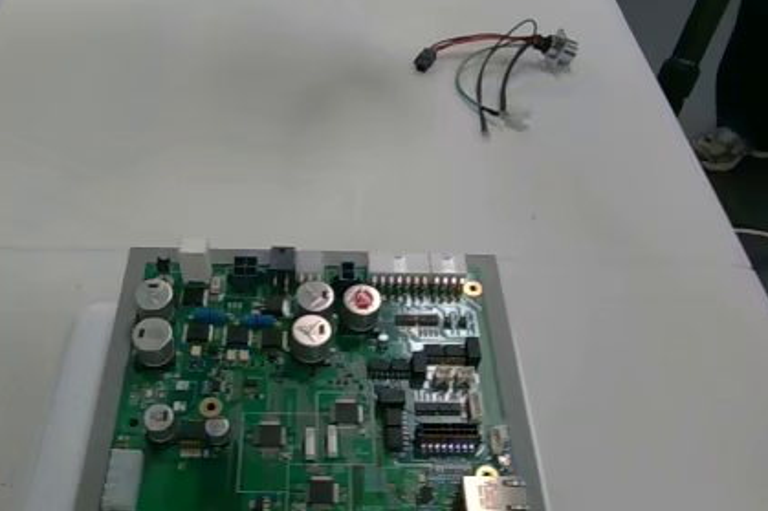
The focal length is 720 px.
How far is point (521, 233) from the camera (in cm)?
59.2
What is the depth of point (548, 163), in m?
0.652
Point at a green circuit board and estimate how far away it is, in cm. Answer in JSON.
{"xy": [394, 425], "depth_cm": 31.2}
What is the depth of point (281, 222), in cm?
58.9
